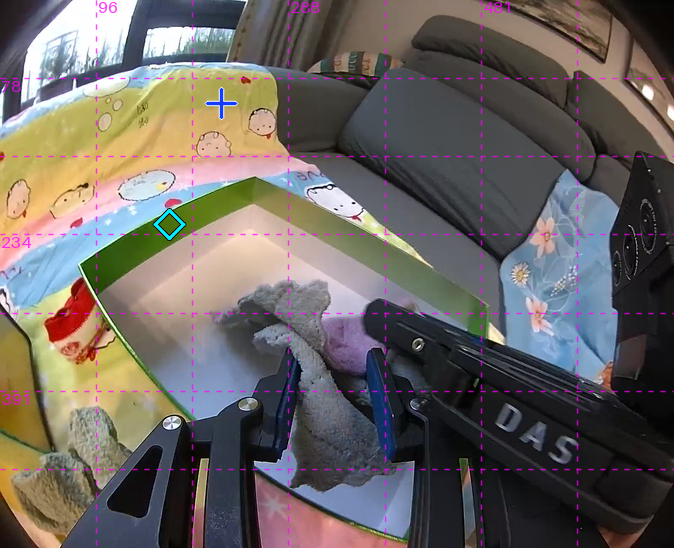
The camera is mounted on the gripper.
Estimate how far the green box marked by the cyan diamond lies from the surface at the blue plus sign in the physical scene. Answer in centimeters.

39 cm

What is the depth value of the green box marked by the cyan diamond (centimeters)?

17 cm

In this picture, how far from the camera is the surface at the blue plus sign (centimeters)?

38 cm

